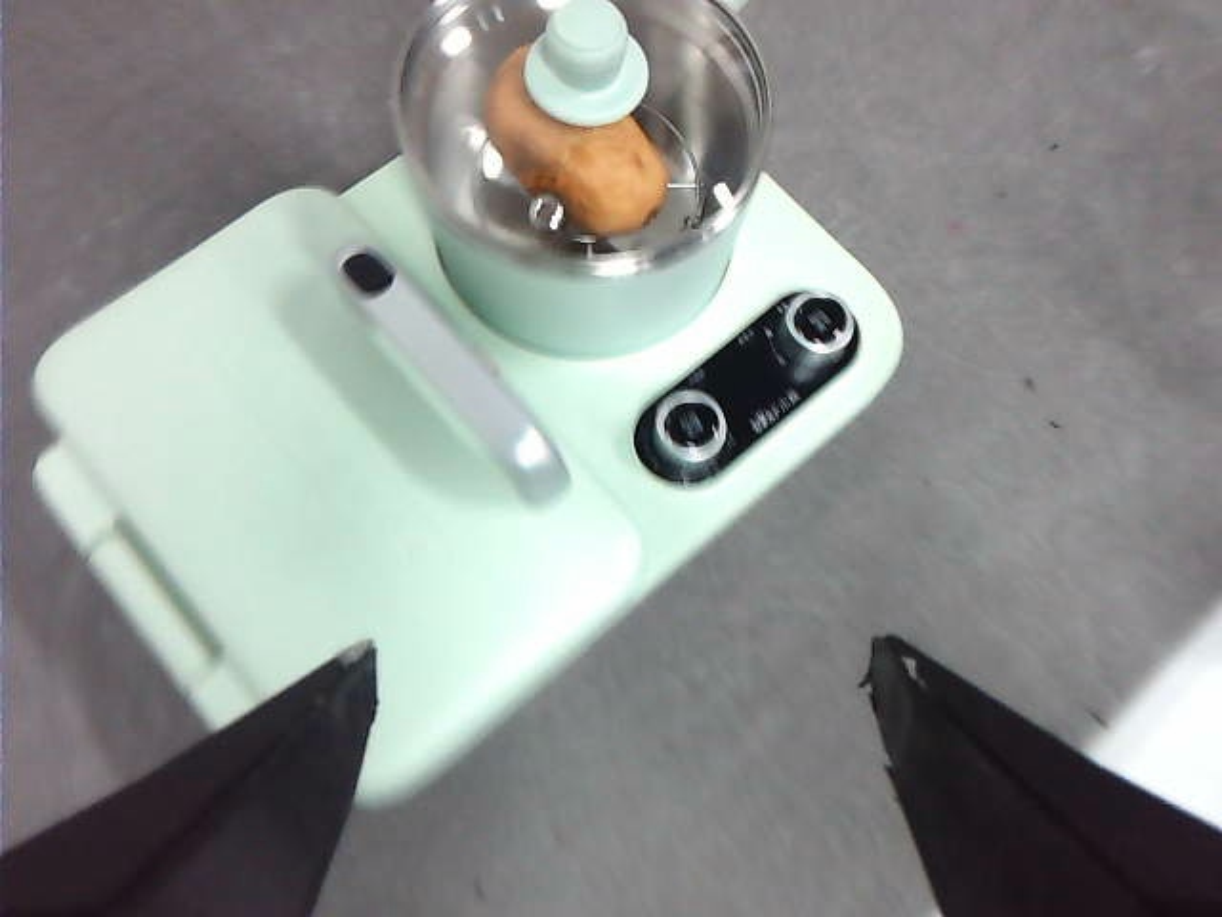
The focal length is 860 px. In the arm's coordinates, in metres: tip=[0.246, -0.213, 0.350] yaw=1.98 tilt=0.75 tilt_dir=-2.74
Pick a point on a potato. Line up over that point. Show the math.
Potato: at (608, 176)
Going straight down, the gripper lands at: (622, 779)
Offset right in the image ≈ -0.007 m
Offset up in the image ≈ 0.235 m
Image right, in the arm's axes = (cos(yaw), sin(yaw)) = (cos(1.98), sin(1.98)) = (-0.398, 0.917)
Image up, in the arm's axes = (-sin(yaw), cos(yaw)) = (-0.917, -0.398)
Move = offset right · image right + offset up · image up = -0.007 · (-0.398, 0.917) + 0.235 · (-0.917, -0.398) = (-0.213, -0.100) m
Goal = tip + move = (0.246, -0.213) + (-0.213, -0.100) = (0.033, -0.313) m
Length of the move = √((-0.213)² + (-0.100)²) = 0.235 m
Lined up before moving (within 0.02 m)? 0.235 ≥ 0.02, so no
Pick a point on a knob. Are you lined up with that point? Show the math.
Knob: at (816, 333)
Going straight down, the gripper lands at: (622, 779)
Offset right in the image ≈ 0.094 m
Offset up in the image ≈ 0.199 m
Image right, in the arm's axes = (cos(yaw), sin(yaw)) = (cos(1.98), sin(1.98)) = (-0.398, 0.917)
Image up, in the arm's axes = (-sin(yaw), cos(yaw)) = (-0.917, -0.398)
Move = offset right · image right + offset up · image up = 0.094 · (-0.398, 0.917) + 0.199 · (-0.917, -0.398) = (-0.220, 0.007) m
Goal = tip + move = (0.246, -0.213) + (-0.220, 0.007) = (0.026, -0.206) m
Length of the move = √((-0.220)² + 0.007²) = 0.220 m
Lined up (within 0.02 m)? 0.220 ≥ 0.02, so no
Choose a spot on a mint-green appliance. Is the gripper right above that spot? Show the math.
Mint-green appliance: at (308, 459)
Going straight down, the gripper lands at: (622, 779)
Offset right in the image ≈ -0.136 m
Offset up in the image ≈ 0.124 m
Image right, in the arm's axes = (cos(yaw), sin(yaw)) = (cos(1.98), sin(1.98)) = (-0.398, 0.917)
Image up, in the arm's axes = (-sin(yaw), cos(yaw)) = (-0.917, -0.398)
Move = offset right · image right + offset up · image up = -0.136 · (-0.398, 0.917) + 0.124 · (-0.917, -0.398) = (-0.060, -0.174) m
Goal = tip + move = (0.246, -0.213) + (-0.060, -0.174) = (0.186, -0.387) m
Length of the move = √((-0.060)² + (-0.174)²) = 0.184 m
Lined up (within 0.02 m)? 0.184 ≥ 0.02, so no
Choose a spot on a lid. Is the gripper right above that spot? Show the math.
Lid: at (676, 65)
Going straight down, the gripper lands at: (622, 779)
Offset right in the image ≈ 0.024 m
Offset up in the image ≈ 0.302 m
Image right, in the arm's axes = (cos(yaw), sin(yaw)) = (cos(1.98), sin(1.98)) = (-0.398, 0.917)
Image up, in the arm's axes = (-sin(yaw), cos(yaw)) = (-0.917, -0.398)
Move = offset right · image right + offset up · image up = 0.024 · (-0.398, 0.917) + 0.302 · (-0.917, -0.398) = (-0.286, -0.098) m
Goal = tip + move = (0.246, -0.213) + (-0.286, -0.098) = (-0.040, -0.311) m
Length of the move = √((-0.286)² + (-0.098)²) = 0.302 m
Lined up (within 0.02 m)? 0.302 ≥ 0.02, so no
